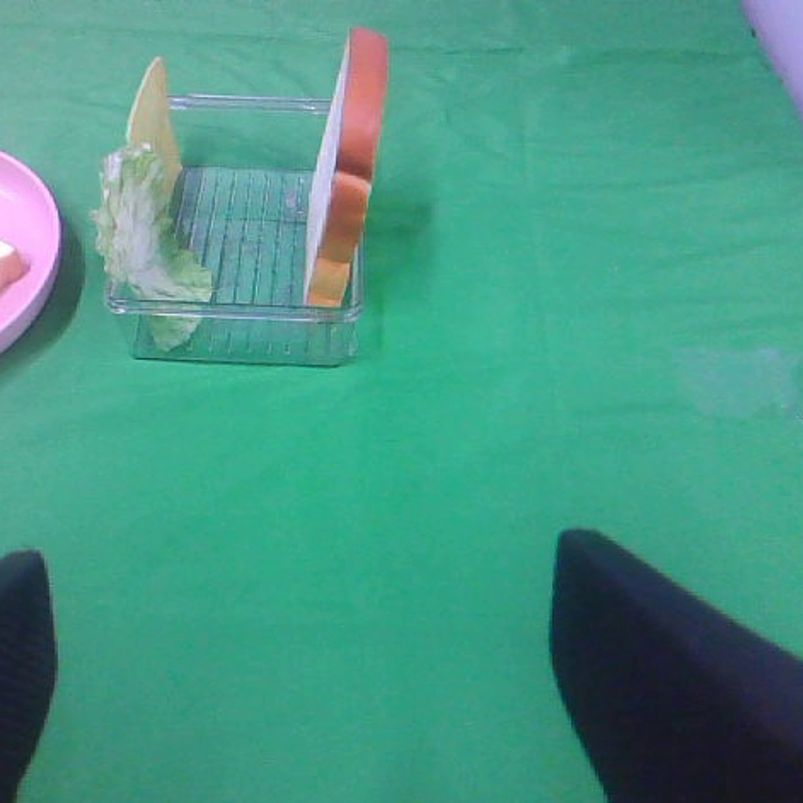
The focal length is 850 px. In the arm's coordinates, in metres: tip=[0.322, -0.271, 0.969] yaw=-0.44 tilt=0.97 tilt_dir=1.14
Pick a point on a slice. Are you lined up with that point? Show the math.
Slice: at (341, 179)
Going straight down, the gripper lands: below the picture
Gap right in the picture ≈ 0.030 m
Gap up in the picture ≈ 0.269 m
Picture right, in the arm's axes = (cos(yaw), sin(yaw)) = (cos(-0.44), sin(-0.44)) = (0.905, -0.426)
Picture up, in the arm's axes = (-sin(yaw), cos(yaw)) = (0.426, 0.905)
Move = gap right · picture right + gap up · picture up = 0.030 · (0.905, -0.426) + 0.269 · (0.426, 0.905) = (0.142, 0.231) m
Goal = tip + move = (0.322, -0.271) + (0.142, 0.231) = (0.464, -0.040) m
Length of the move = √(0.142² + 0.231²) = 0.271 m
Lined up (within 0.02 m)? 0.271 ≥ 0.02, so no
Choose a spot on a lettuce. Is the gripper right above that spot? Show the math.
Lettuce: at (140, 248)
Going straight down, the gripper lands: below the picture
Gap right in the picture ≈ -0.075 m
Gap up in the picture ≈ 0.280 m
Picture right, in the arm's axes = (cos(yaw), sin(yaw)) = (cos(-0.44), sin(-0.44)) = (0.905, -0.426)
Picture up, in the arm's axes = (-sin(yaw), cos(yaw)) = (0.426, 0.905)
Move = gap right · picture right + gap up · picture up = -0.075 · (0.905, -0.426) + 0.280 · (0.426, 0.905) = (0.051, 0.285) m
Goal = tip + move = (0.322, -0.271) + (0.051, 0.285) = (0.373, 0.014) m
Length of the move = √(0.051² + 0.285²) = 0.290 m
Lined up (within 0.02 m)? 0.290 ≥ 0.02, so no
